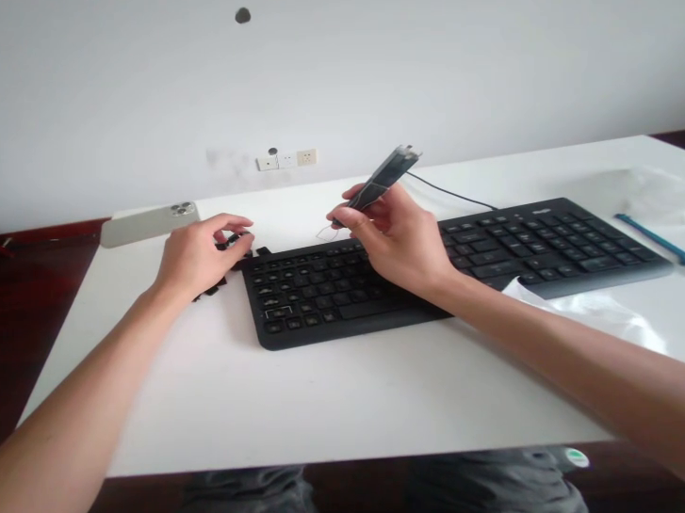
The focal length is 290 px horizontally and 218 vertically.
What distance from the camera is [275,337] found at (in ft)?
0.975

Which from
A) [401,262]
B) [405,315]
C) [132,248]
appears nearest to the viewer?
[401,262]

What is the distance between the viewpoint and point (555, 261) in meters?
0.377

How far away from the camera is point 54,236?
4.309 feet

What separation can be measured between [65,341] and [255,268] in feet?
0.832

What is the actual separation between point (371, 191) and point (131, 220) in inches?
15.03

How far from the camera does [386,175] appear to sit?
0.259 metres

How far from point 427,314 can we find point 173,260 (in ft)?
0.893

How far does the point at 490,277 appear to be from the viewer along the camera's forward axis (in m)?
0.361

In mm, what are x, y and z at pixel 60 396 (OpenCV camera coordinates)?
(-227, 153, 195)

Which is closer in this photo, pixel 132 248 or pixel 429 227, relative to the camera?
pixel 429 227

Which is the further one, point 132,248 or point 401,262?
point 132,248

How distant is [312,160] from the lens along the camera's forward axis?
4.148 ft

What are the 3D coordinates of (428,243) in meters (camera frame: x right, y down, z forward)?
(0.069, -0.016, 0.278)

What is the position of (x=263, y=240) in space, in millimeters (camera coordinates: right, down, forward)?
(-112, -31, 398)

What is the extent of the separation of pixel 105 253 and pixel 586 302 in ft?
1.928

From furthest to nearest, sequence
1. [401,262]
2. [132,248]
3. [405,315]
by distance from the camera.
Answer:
[132,248]
[405,315]
[401,262]

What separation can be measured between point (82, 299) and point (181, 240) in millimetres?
204

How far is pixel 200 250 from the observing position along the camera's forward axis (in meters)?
0.277

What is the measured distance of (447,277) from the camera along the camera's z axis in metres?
0.283

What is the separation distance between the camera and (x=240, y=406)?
0.252 m

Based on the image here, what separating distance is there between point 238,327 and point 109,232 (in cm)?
30.5

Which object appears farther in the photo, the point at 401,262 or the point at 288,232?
the point at 288,232
